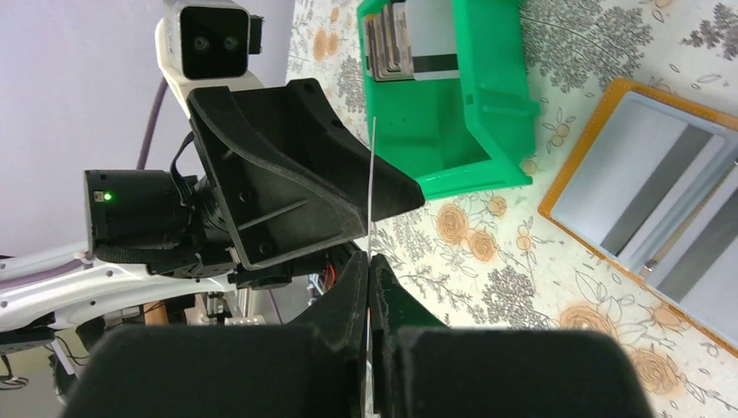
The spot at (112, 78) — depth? ~58.3 centimeters
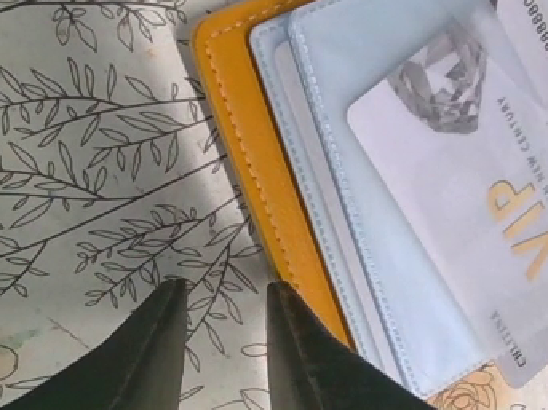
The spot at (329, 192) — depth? ~14.6 centimeters
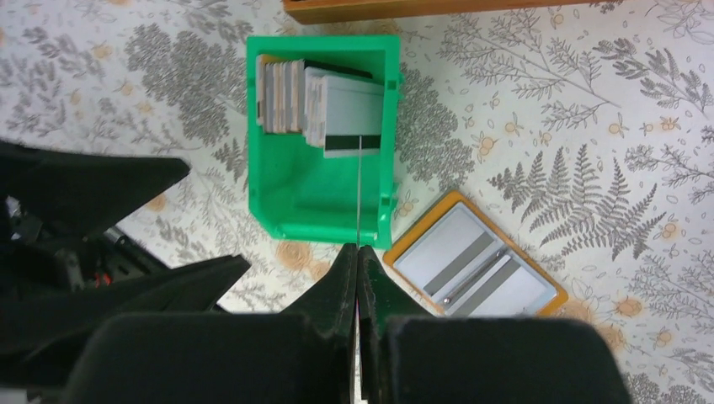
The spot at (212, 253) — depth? ~41.6 centimeters
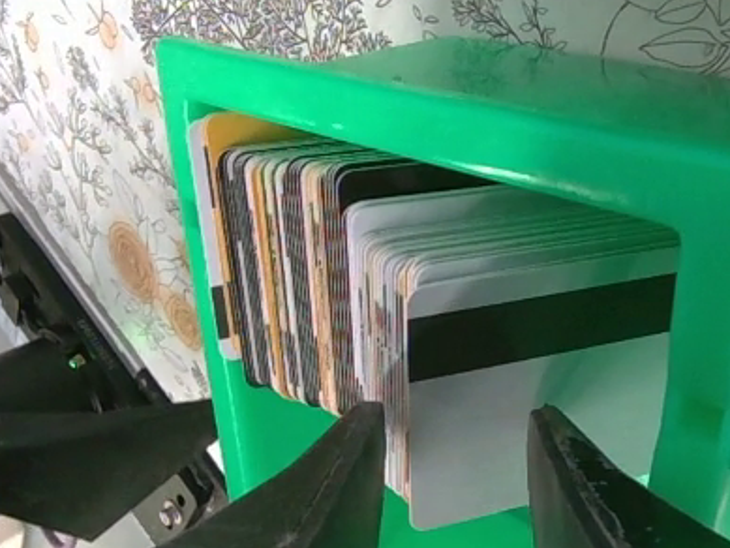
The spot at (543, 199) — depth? ~14.7 centimeters
